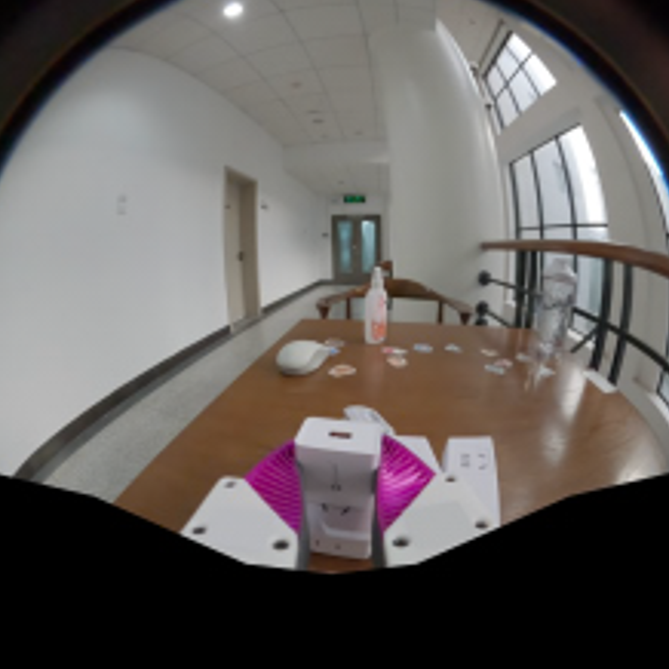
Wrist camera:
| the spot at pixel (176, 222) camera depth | 80.3 inches |
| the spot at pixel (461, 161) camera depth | 50.5 inches |
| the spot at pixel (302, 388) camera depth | 14.7 inches |
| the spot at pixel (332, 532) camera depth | 4.9 inches |
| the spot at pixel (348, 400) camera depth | 13.4 inches |
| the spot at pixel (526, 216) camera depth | 181.0 inches |
